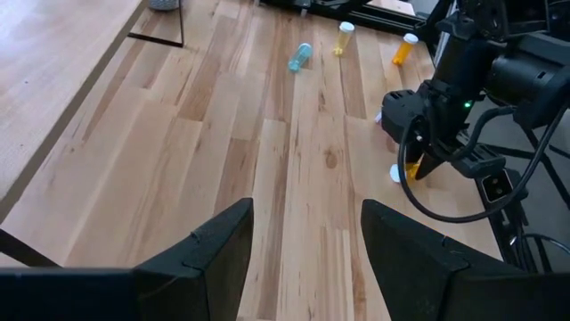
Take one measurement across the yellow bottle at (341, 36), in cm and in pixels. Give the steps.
Actual size ≈ 6.3 cm
Edge pixels: (334, 53), (349, 22)
Size in the image = sqrt((349 - 334)^2 + (53 - 22)^2) = 34 px
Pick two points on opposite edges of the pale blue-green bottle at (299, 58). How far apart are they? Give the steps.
Actual size ≈ 6.0 cm
Edge pixels: (291, 71), (308, 45)
Size in the image = sqrt((308 - 291)^2 + (71 - 45)^2) = 31 px
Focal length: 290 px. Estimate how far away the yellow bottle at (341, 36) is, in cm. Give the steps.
Depth = focal length * actual size / size in the image = 290 * 6.3 / 34 = 53.7 cm
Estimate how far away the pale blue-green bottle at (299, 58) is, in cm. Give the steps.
Depth = focal length * actual size / size in the image = 290 * 6.0 / 31 = 56.1 cm
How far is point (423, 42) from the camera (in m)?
0.683
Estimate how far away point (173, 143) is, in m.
0.394
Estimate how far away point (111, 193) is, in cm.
33.9
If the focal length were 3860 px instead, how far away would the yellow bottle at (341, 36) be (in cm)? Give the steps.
Depth = focal length * actual size / size in the image = 3860 * 6.3 / 34 = 715.2 cm
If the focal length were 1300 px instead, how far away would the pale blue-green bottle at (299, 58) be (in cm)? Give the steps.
Depth = focal length * actual size / size in the image = 1300 * 6.0 / 31 = 251.6 cm
